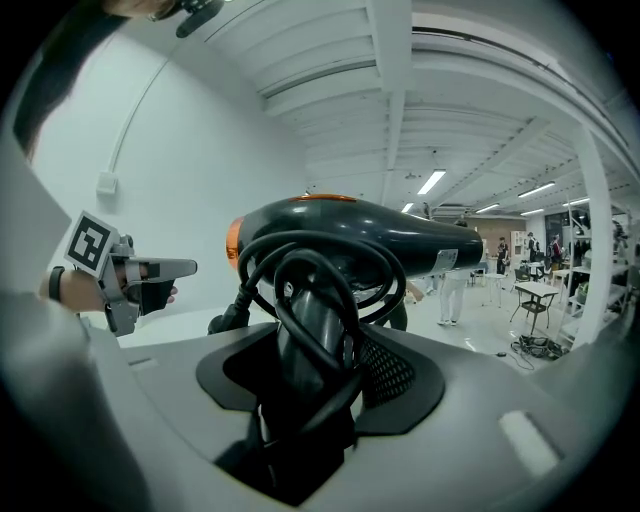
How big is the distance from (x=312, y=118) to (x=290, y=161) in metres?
0.604

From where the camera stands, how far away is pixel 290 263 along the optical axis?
0.099 meters

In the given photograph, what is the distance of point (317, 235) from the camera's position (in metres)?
0.099

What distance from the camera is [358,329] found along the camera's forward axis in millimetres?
95

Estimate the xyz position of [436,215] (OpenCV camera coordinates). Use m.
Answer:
(3.939, -1.227, 4.342)

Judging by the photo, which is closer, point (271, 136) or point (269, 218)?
point (269, 218)

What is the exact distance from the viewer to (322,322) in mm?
90

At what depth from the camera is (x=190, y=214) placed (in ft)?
2.157

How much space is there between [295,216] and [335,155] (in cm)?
272.8

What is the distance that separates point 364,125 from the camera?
5.135 ft

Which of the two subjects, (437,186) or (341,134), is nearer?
(341,134)

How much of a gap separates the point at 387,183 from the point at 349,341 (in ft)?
11.797

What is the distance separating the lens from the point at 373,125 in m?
1.548

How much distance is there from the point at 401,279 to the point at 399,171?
10.916 feet

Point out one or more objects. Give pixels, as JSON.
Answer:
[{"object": "black cord", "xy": [299, 254]}]

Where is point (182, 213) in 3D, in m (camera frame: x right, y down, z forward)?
(-0.722, -0.199, 0.614)

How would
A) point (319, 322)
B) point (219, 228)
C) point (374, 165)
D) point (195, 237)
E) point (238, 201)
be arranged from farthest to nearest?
point (374, 165) → point (238, 201) → point (219, 228) → point (195, 237) → point (319, 322)

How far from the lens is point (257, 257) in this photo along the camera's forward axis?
0.107 meters
